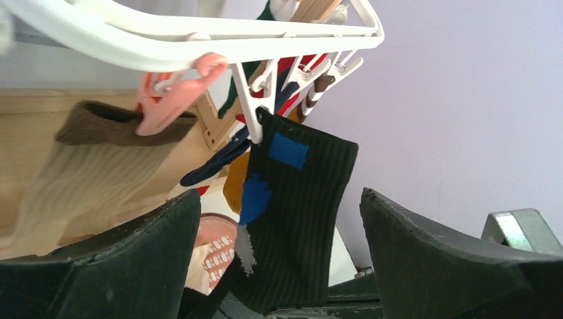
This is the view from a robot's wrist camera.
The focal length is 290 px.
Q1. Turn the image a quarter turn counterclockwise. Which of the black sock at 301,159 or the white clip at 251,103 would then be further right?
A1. The black sock

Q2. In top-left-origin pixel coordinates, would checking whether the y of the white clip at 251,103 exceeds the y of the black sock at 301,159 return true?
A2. No

